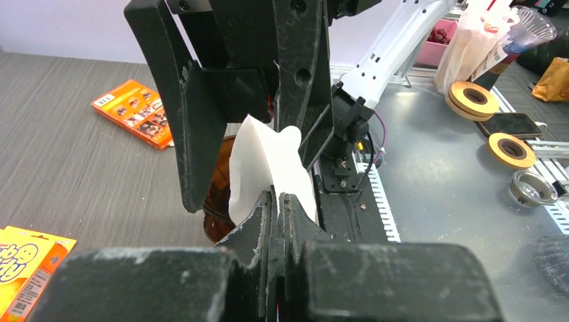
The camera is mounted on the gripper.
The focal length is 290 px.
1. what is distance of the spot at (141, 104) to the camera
573 millimetres
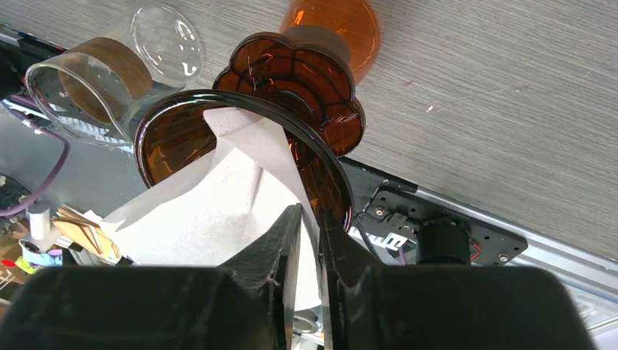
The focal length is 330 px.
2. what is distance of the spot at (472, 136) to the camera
327 millimetres
